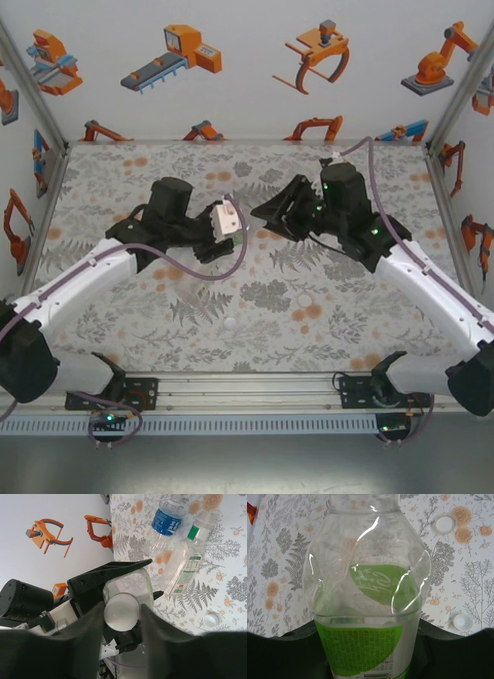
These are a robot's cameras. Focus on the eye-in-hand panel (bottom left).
Input: Is the gap between the fingertips and the loose cap seen at 211,619 smaller than 20 centimetres? Write 1 for yes and 0 for no.
Output: 0
Input: How far should the end effector advance along its axis to be level with the blue label seen at 166,521?
Output: 27.1 centimetres
Input: Is it a move to the right to line the TCP up with the blue label seen at 166,521? Write 1 for yes and 0 for no.
Output: 1
Input: Camera distance of the white cap seen at 121,611?
Output: 13.6 centimetres
